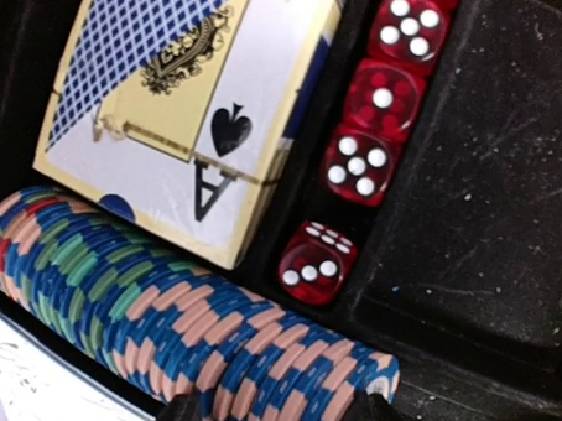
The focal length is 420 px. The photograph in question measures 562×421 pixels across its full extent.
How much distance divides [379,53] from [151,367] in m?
0.091

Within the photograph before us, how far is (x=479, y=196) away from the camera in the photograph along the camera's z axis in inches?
3.96

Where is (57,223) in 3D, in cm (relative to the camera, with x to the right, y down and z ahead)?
(-6.1, 0.4, 10.5)

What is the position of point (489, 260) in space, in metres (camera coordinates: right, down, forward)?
(0.056, 0.014, 0.103)

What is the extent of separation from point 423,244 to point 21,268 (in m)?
0.110

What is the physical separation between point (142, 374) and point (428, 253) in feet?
0.261

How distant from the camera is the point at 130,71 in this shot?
0.305 ft

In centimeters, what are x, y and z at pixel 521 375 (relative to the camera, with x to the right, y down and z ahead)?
(6.7, 4.7, 9.9)

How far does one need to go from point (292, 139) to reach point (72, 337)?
79 mm

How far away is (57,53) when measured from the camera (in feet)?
0.322

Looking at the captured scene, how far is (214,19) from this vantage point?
8.7 cm

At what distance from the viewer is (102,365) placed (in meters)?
0.113

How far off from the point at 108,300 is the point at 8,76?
2.60 inches

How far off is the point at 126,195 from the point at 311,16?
0.195 feet

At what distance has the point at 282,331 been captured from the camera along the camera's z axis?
9.6 cm

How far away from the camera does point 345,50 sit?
93 mm

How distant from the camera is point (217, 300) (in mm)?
99

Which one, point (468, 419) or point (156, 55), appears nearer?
point (156, 55)

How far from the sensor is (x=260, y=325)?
9.6 centimetres
